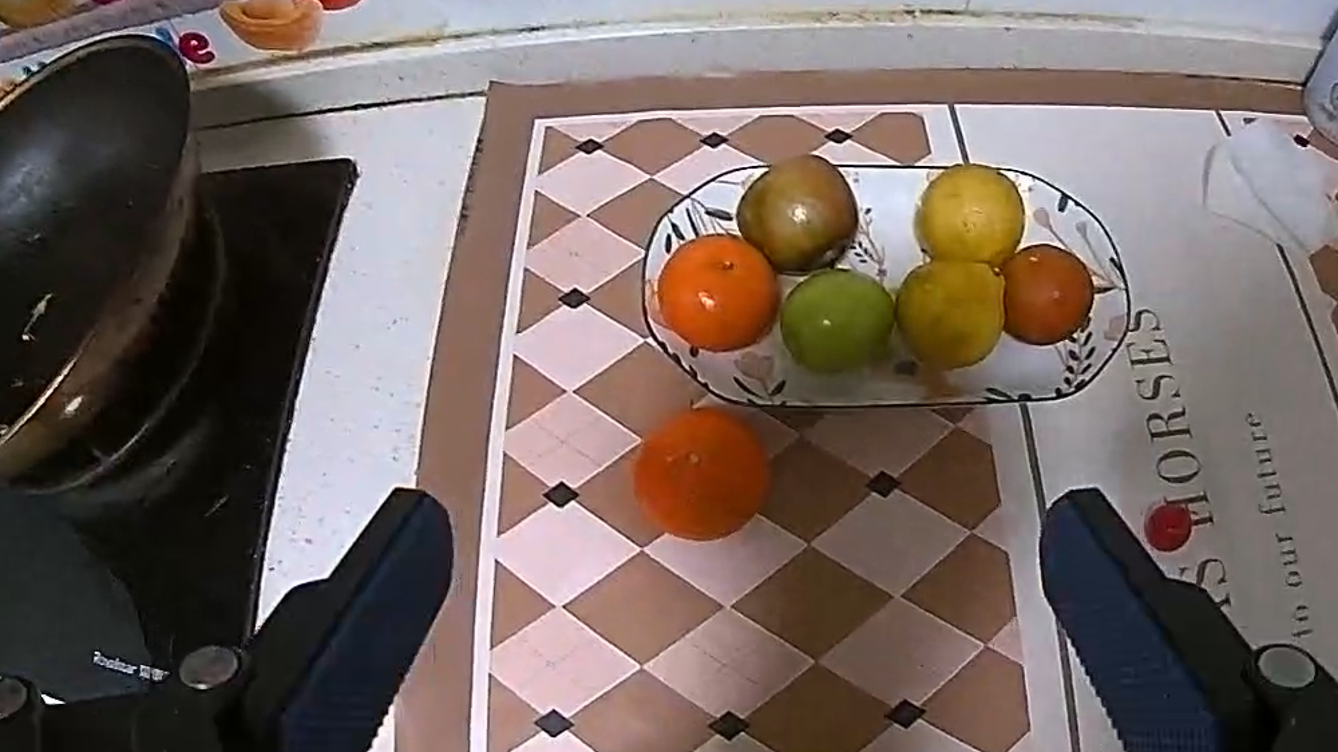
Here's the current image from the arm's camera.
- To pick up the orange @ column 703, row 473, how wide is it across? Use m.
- About 0.063 metres
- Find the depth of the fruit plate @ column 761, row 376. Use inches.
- About 17.3 inches
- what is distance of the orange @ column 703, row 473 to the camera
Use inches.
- About 14.6 inches
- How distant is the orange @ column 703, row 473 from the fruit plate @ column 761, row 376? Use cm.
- About 8.3 centimetres
